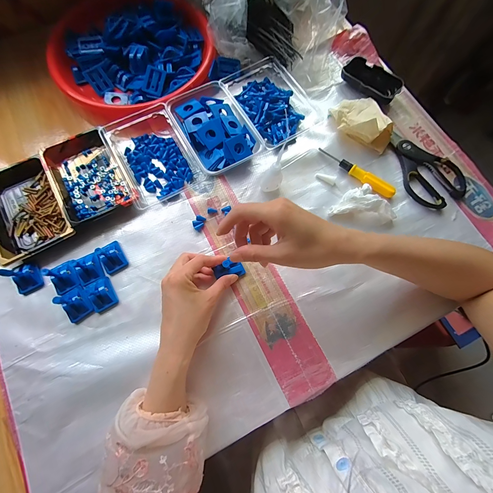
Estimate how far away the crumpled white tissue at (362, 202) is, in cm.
39.1
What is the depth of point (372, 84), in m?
0.452
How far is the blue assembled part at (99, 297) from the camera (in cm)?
35.8
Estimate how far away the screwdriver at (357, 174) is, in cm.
42.1
